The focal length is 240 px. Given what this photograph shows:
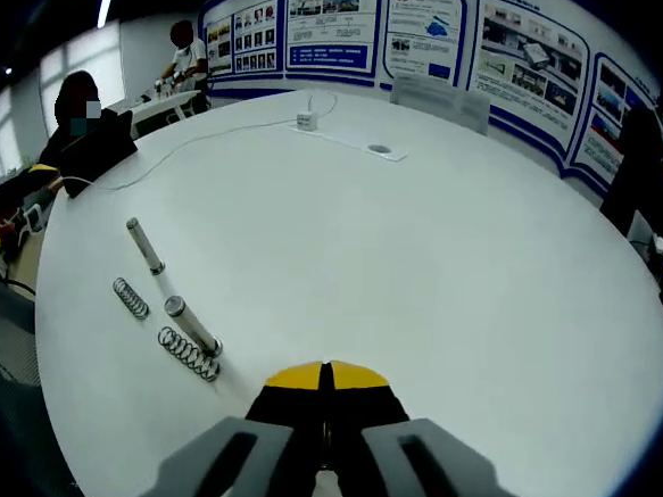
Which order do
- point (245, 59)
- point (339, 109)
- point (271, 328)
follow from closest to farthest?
point (271, 328)
point (339, 109)
point (245, 59)

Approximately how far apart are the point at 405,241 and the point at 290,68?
116.95 inches

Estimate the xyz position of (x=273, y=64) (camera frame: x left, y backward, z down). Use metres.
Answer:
(0.726, -2.307, -2.339)

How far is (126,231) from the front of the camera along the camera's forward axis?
0.216 meters

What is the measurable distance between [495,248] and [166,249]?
14.08 inches

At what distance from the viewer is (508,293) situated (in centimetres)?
18.5

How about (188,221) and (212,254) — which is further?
(188,221)

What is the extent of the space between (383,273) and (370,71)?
2327 mm

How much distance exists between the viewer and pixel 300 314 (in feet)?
0.543

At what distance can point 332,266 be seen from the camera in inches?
7.86

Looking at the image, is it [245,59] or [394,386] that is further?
[245,59]

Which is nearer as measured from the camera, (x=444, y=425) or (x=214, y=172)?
(x=444, y=425)

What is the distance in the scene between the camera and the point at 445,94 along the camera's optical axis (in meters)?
0.756

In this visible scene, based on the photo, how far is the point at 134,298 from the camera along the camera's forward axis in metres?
0.148

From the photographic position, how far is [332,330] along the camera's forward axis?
6.22 inches

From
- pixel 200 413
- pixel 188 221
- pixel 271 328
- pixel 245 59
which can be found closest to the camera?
pixel 200 413

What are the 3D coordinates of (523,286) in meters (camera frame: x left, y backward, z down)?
(-0.205, -0.192, 0.040)

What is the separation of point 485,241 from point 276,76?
3198 millimetres

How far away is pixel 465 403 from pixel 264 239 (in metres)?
0.216

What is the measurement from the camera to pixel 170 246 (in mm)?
204

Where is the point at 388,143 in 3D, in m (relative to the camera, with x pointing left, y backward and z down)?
(-0.113, -0.433, -0.207)

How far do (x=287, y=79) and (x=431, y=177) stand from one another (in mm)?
2899

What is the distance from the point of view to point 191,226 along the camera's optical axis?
226 millimetres
